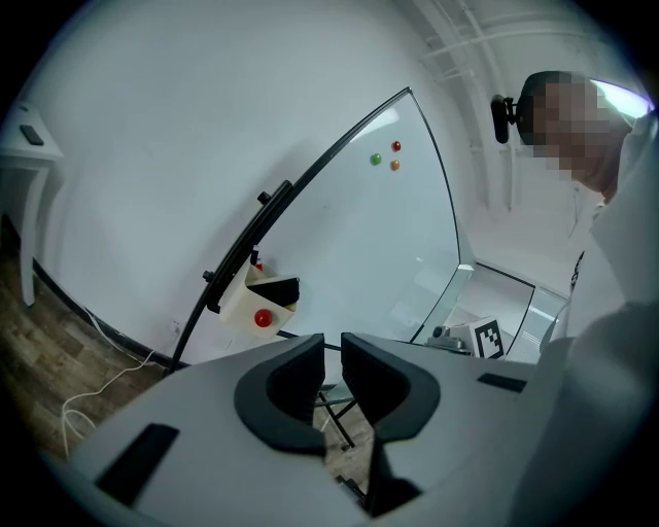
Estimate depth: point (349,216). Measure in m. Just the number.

0.392

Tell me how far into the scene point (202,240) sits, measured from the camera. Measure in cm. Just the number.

25.6

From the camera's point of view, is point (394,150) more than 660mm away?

Nope

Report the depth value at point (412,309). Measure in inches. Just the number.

31.0

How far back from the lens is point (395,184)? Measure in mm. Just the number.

435

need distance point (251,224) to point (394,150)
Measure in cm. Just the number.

45.0

